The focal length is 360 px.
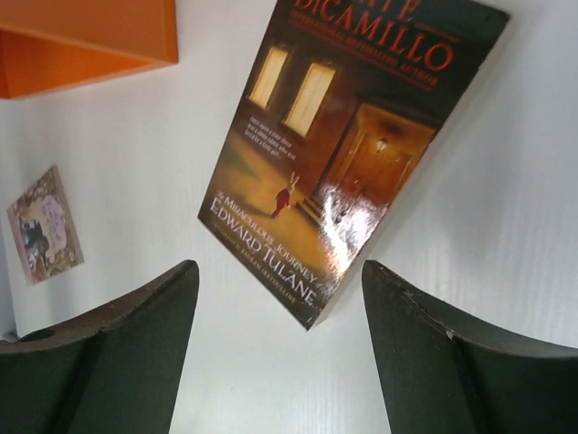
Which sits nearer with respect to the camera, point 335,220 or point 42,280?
point 335,220

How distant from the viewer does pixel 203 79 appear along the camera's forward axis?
0.281 m

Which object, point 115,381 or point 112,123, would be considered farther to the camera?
point 112,123

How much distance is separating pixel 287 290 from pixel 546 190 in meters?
0.155

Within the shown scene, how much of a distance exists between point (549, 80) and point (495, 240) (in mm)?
76

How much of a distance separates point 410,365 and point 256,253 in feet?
0.559

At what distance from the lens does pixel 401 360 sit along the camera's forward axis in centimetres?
10.0

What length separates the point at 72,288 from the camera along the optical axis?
475 mm

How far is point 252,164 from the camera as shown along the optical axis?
0.805 ft

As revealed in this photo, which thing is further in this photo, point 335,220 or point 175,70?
point 175,70

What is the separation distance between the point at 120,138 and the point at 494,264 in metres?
0.342

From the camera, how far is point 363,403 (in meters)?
0.238

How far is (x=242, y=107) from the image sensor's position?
0.244 meters

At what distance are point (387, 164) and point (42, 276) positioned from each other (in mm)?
547

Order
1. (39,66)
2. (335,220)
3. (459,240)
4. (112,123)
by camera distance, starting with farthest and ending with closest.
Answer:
(39,66) > (112,123) > (335,220) > (459,240)

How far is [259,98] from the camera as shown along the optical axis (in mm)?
235

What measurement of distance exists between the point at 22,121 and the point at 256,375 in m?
0.474

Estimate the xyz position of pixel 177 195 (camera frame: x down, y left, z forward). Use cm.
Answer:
(-1.9, 9.9, 31.9)

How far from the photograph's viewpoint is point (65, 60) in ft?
1.245

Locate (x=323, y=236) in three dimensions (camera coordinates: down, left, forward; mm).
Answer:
(12, -21, 219)

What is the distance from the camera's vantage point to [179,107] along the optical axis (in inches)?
11.86

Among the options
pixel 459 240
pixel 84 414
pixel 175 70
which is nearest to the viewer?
pixel 84 414

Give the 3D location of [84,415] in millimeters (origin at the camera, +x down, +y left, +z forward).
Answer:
(37, 38, 66)
